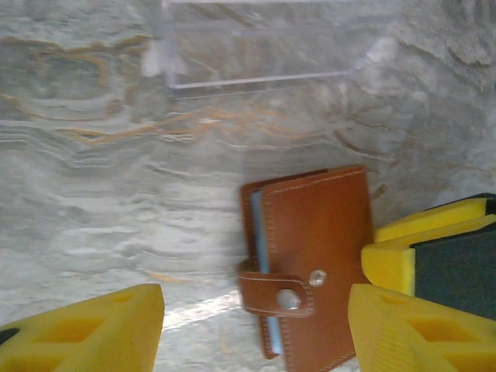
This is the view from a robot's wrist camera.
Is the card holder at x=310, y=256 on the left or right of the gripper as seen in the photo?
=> Right.
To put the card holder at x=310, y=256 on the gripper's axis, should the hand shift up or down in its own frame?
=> Down.
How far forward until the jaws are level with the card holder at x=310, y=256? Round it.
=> 0.06 m.
